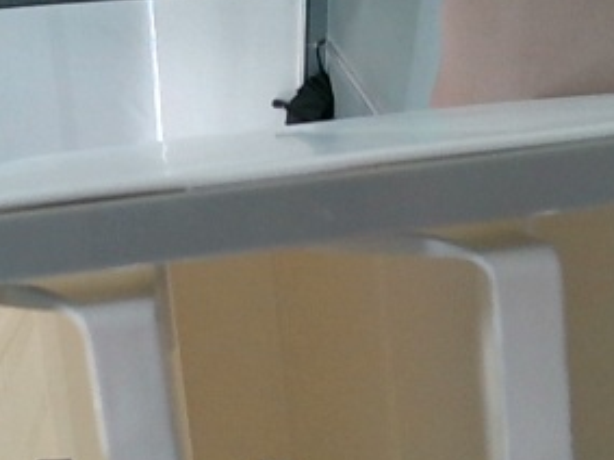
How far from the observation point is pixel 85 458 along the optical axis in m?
0.230

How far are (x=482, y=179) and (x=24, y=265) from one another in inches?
2.82

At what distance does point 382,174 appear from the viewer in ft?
0.432

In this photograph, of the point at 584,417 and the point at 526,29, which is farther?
the point at 526,29

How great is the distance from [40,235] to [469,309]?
7.9 centimetres

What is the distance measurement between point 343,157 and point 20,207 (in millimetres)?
50

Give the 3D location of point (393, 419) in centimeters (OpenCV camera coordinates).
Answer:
(2.6, 5.9, 26.6)

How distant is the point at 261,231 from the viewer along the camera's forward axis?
129 mm

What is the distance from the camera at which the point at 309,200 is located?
13.0cm

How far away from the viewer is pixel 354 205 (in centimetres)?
13.2

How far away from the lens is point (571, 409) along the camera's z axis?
0.482 ft

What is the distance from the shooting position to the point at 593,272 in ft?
0.713

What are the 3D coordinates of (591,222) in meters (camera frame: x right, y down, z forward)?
(0.069, -0.002, 0.214)

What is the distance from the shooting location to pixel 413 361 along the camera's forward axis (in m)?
0.209

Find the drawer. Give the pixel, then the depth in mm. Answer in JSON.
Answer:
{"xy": [163, 181], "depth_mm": 133}
